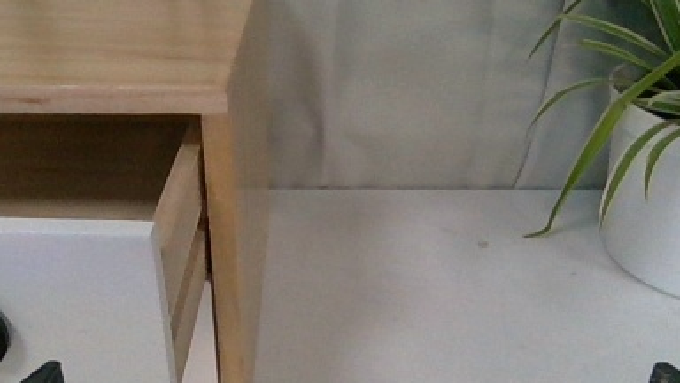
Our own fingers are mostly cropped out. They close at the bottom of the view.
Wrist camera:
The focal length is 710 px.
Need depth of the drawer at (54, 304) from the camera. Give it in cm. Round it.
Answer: 23 cm
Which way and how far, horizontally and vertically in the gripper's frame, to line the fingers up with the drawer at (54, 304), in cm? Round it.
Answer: Left 8 cm, down 7 cm
